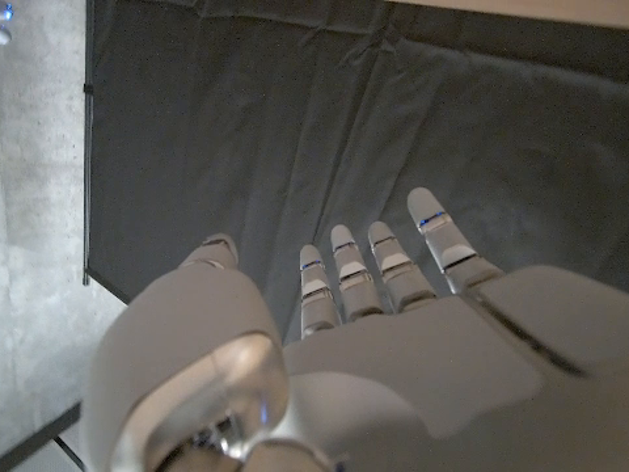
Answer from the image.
the point at column 174, row 66 vs the point at column 51, row 358 nearer: The point at column 174, row 66
front-most of the point at column 253, row 34, the point at column 598, row 85: The point at column 598, row 85
the point at column 39, row 314 depth: 91.6 cm
straight-line distance the point at column 591, row 202 to the point at column 174, row 66: 80.2 cm
Euclidean the point at column 51, row 358–the point at column 253, row 34: 127.7 cm
spatial distance the point at column 71, row 143 to the point at column 598, row 85: 122.7 cm
the point at column 71, row 143 distance to camera: 85.9 cm
the point at column 591, row 202 depth: 45.1 cm
